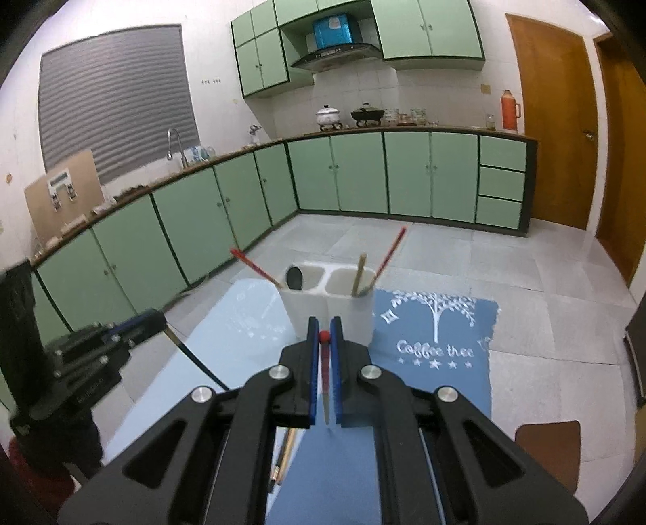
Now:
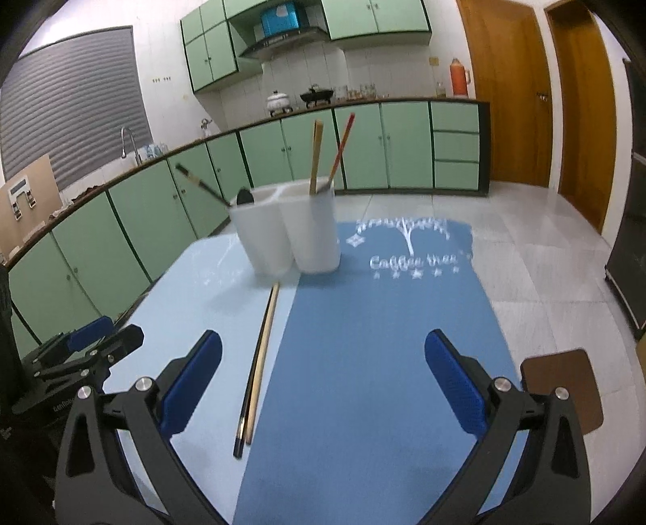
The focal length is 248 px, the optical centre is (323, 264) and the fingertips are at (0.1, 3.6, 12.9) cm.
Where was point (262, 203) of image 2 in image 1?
[310, 292]
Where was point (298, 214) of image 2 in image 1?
[341, 307]
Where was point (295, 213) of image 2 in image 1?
[339, 306]
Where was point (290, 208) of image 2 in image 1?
[335, 301]
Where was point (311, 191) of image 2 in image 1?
[355, 295]
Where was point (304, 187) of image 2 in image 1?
[349, 274]
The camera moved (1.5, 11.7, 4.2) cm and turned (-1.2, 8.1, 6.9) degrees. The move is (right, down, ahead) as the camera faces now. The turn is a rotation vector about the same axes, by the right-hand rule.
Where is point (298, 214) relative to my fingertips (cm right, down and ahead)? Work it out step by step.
In image 1: (341, 307)
Lens distortion: small
Without the rotation = (341, 307) rotated by (1.2, -8.1, -6.9) degrees = (311, 301)
Disparity in y = 301 - 214 = 87 px
Pixels from centre = 301 - 264 = 37 px
Depth = (focal length · move down - pixels from centre · move ahead) / disparity = (248 · 11.7 - 37 · 4.2) / 87 = (2901.6 - 155.4) / 87 = 2746.2 / 87 = 31.6 cm
Right of the camera = (x - centre x) · depth / focal length = (298 - 323) · 31.6 / 248 = -3.2 cm
Down from the camera = (y - centre y) · depth / focal length = (214 - 264) · 31.6 / 248 = -6.4 cm
From the fingertips = (right, down, depth) - fingertips = (-3.2, -6.4, 31.6) - (0.1, 3.6, 12.9) = (-3.3, -10.0, 18.7) cm
Between the fingers? no
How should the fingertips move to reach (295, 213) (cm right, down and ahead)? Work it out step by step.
In image 1: (339, 306)
Lens distortion: small
Without the rotation = (339, 306) rotated by (1.2, -8.1, -6.9) degrees = (309, 301)
Disparity in y = 301 - 213 = 88 px
Pixels from centre = 301 - 264 = 37 px
Depth = (focal length · move down - pixels from centre · move ahead) / disparity = (248 · 11.7 - 37 · 4.2) / 88 = (2901.6 - 155.4) / 88 = 2746.2 / 88 = 31.2 cm
Right of the camera = (x - centre x) · depth / focal length = (295 - 323) · 31.2 / 248 = -3.5 cm
Down from the camera = (y - centre y) · depth / focal length = (213 - 264) · 31.2 / 248 = -6.4 cm
From the fingertips = (right, down, depth) - fingertips = (-3.5, -6.4, 31.2) - (0.1, 3.6, 12.9) = (-3.6, -10.0, 18.3) cm
Between the fingers? no
